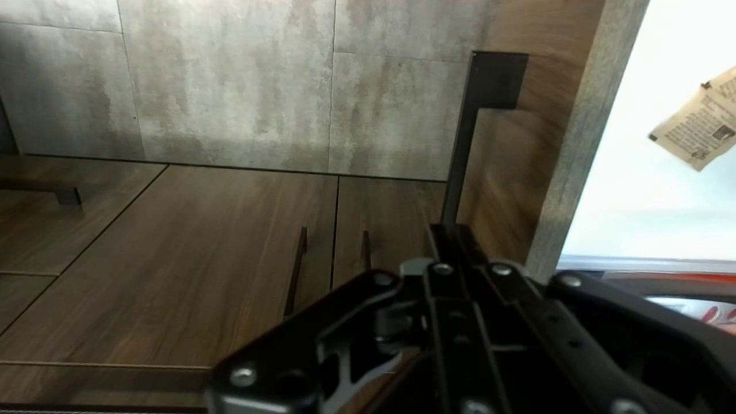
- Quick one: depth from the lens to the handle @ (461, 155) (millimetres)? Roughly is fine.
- 298mm.
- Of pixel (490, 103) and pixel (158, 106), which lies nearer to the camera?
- Pixel (490, 103).
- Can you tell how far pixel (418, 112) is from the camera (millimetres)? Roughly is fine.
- 1029mm.
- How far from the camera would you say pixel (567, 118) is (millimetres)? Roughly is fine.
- 212mm.
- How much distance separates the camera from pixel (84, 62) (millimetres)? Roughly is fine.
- 953mm.
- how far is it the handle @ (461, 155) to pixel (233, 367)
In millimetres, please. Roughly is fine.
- 241mm.
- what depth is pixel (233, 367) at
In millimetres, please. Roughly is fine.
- 87mm.
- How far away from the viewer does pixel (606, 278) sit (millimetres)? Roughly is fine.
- 372mm.
